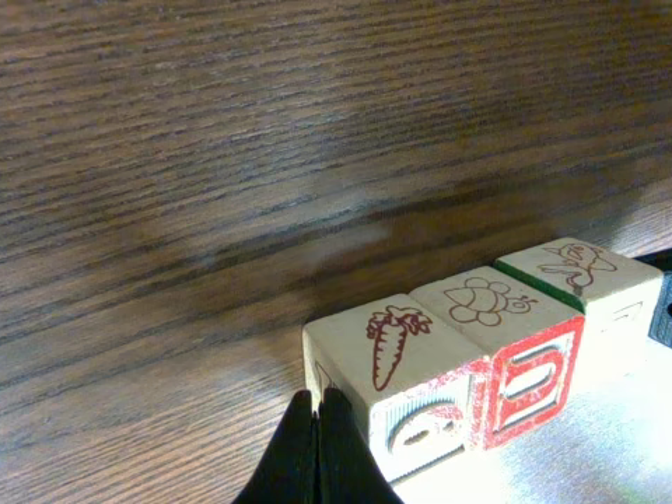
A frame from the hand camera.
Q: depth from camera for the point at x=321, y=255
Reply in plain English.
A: Roughly 10.6cm.
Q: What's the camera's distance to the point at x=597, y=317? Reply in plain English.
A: It's roughly 11.4cm from the lens.
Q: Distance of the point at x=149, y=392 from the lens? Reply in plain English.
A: 9.8cm, roughly.
